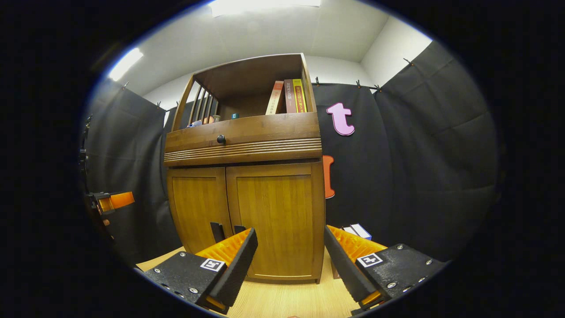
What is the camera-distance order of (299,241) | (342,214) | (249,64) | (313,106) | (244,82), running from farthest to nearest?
(342,214), (244,82), (249,64), (313,106), (299,241)

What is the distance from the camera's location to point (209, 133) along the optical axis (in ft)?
1.40

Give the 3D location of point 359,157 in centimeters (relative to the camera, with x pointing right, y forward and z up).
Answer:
(53.9, 90.6, 3.6)

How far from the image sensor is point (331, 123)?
967 mm

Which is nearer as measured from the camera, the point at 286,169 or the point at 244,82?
the point at 286,169

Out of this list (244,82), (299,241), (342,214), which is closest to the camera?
(299,241)

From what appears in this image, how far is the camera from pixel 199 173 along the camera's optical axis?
42.3cm

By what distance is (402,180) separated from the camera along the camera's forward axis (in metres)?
0.74

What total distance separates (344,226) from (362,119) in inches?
36.95

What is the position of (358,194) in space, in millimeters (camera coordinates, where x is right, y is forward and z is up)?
(519, 868, -252)

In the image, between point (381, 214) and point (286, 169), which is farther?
point (381, 214)

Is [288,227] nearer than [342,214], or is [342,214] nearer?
[288,227]

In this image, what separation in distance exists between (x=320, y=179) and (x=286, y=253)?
0.31 meters

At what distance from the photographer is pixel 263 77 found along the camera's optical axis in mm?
717

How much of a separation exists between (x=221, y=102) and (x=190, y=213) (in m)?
0.92

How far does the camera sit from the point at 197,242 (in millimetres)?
406

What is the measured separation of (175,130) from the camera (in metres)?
0.47

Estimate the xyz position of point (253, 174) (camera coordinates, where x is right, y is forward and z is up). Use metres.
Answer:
(-0.091, 0.411, -0.041)

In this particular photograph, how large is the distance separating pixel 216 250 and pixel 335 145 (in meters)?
0.97

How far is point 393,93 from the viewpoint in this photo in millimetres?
783

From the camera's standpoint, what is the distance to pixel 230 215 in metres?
0.41

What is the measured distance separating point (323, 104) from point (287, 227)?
1.01 meters

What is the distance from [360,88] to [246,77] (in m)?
1.02
